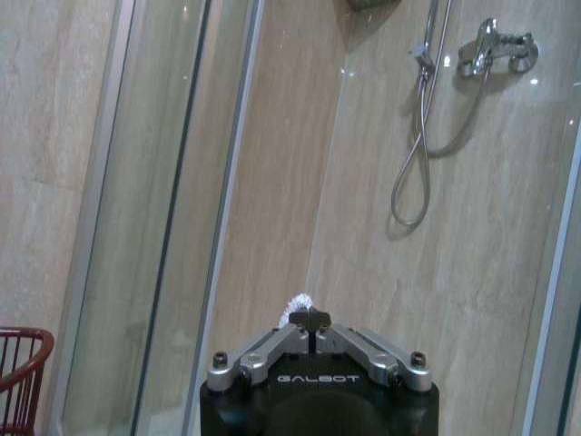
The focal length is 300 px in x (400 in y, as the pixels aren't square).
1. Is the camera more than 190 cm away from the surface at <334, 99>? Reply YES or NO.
NO
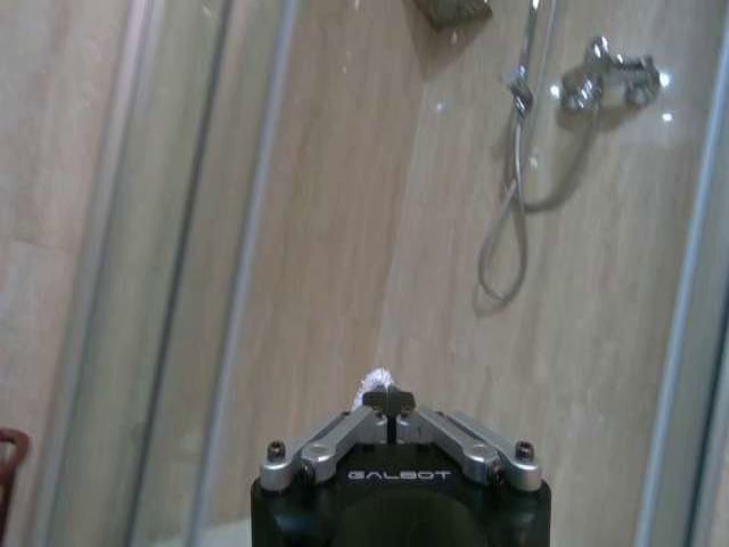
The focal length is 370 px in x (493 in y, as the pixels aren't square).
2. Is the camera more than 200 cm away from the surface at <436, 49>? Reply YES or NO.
NO
